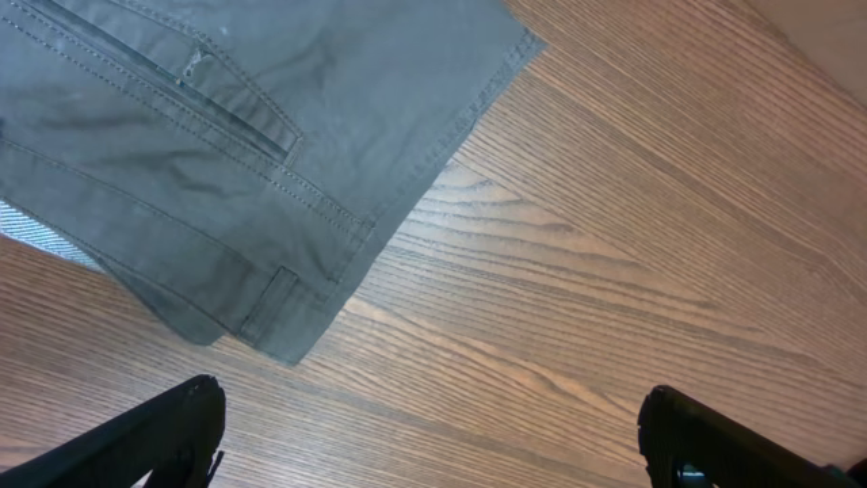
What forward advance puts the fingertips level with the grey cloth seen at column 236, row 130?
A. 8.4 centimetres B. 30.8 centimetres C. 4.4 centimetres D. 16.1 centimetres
D. 16.1 centimetres
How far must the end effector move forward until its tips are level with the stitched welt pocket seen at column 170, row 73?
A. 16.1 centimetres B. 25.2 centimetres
A. 16.1 centimetres
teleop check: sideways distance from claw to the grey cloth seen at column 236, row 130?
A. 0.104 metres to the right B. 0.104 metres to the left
B. 0.104 metres to the left
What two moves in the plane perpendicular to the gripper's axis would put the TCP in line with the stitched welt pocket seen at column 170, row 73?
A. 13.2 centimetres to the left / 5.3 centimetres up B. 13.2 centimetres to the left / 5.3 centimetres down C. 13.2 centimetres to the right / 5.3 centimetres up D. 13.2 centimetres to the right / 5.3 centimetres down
A. 13.2 centimetres to the left / 5.3 centimetres up
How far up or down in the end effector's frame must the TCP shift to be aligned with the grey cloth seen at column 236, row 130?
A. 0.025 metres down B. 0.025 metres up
B. 0.025 metres up
